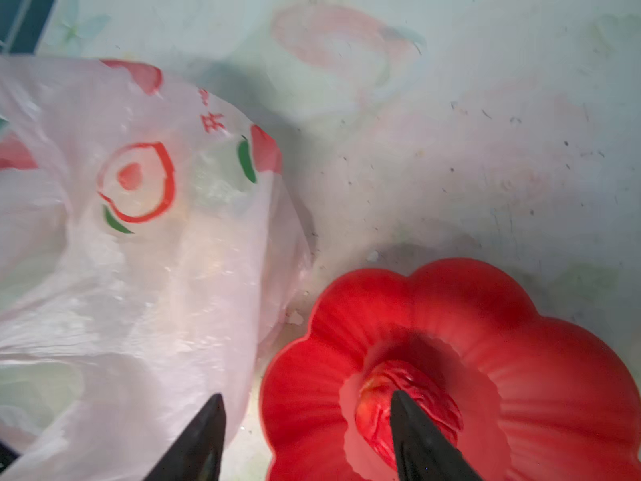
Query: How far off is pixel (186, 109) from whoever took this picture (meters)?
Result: 0.177
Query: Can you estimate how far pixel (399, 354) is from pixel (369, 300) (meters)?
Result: 0.058
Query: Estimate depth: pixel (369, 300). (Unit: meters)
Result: 0.227
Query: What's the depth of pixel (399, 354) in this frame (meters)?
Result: 0.242
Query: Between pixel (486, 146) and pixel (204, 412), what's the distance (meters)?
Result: 0.302
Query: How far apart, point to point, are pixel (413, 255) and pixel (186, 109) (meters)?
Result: 0.216
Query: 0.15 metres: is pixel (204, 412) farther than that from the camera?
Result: No
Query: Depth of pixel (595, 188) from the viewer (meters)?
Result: 0.250
